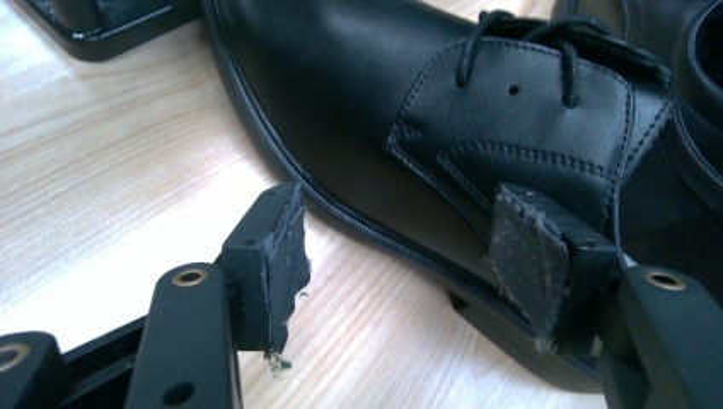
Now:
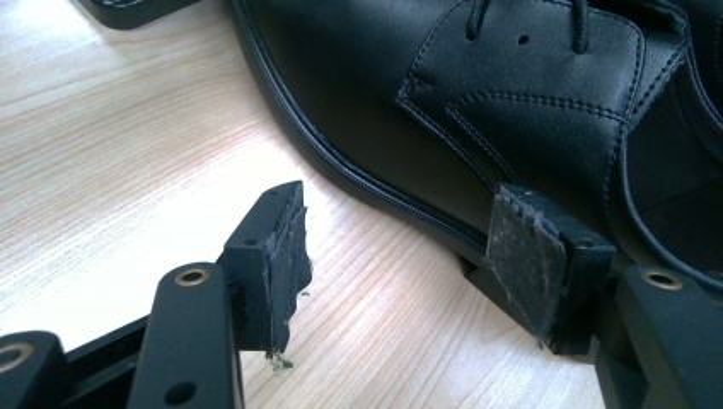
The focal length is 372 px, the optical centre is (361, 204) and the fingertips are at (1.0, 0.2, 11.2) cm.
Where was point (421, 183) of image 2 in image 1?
[411, 225]
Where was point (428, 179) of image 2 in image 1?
[418, 223]
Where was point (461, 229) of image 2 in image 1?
[450, 268]
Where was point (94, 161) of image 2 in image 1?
[68, 207]
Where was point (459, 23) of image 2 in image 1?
[448, 69]
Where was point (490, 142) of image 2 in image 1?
[481, 193]
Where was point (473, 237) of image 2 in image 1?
[462, 276]
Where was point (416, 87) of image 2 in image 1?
[406, 134]
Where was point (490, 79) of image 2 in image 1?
[481, 129]
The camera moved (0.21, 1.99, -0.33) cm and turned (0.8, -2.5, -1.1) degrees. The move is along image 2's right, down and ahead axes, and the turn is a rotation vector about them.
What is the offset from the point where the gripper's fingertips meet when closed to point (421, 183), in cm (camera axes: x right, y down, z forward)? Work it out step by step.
Match in image 1: (411, 225)
Lens distortion: small
With the camera's turn undone = (411, 225) rotated by (-0.8, 2.5, 1.1) degrees = (427, 231)
Parallax in y = 231 − 183 = 48 px
Pixels from centre = 231 − 204 = 27 px
Depth = (focal length × move down − pixels from centre × move ahead) ÷ parallax = (372 × 1.99 − 27 × (-0.33)) ÷ 48 = (740.28 − (-8.91)) ÷ 48 = 749.19 ÷ 48 = 15.6 cm
Right of the camera = (x − centre x) × depth ÷ focal length = (421 − 361) × 15.6 ÷ 372 = 2.5 cm
Down from the camera = (y − centre y) × depth ÷ focal length = (183 − 204) × 15.6 ÷ 372 = -0.9 cm
From the fingertips = (right, down, depth) − fingertips = (2.5, -0.9, 15.6) − (1.0, 0.2, 11.2) = (1.5, -1.1, 4.4) cm
Between the fingers? no
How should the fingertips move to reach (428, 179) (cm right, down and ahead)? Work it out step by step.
Match in image 1: (418, 223)
Lens distortion: small
With the camera's turn undone = (418, 223) rotated by (-0.8, 2.5, 1.1) degrees = (434, 230)
Parallax in y = 230 − 179 = 51 px
Pixels from centre = 230 − 204 = 26 px
Depth = (focal length × move down − pixels from centre × move ahead) ÷ parallax = (372 × 1.99 − 26 × (-0.33)) ÷ 51 = (740.28 − (-8.58)) ÷ 51 = 748.86 ÷ 51 = 14.7 cm
Right of the camera = (x − centre x) × depth ÷ focal length = (428 − 361) × 14.7 ÷ 372 = 2.6 cm
Down from the camera = (y − centre y) × depth ÷ focal length = (179 − 204) × 14.7 ÷ 372 = -1.0 cm
From the fingertips = (right, down, depth) − fingertips = (2.6, -1.0, 14.7) − (1.0, 0.2, 11.2) = (1.6, -1.2, 3.5) cm
Between the fingers? no
